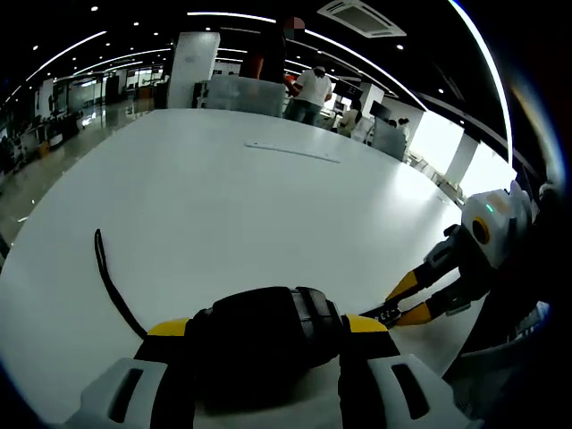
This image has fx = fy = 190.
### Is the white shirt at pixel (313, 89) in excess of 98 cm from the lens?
Yes.

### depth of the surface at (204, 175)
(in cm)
28.4 cm.

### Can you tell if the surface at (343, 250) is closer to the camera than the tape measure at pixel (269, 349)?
No.

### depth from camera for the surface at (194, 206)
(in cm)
22.8 cm.

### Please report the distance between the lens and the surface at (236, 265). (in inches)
7.1 in.

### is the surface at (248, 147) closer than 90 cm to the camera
Yes.

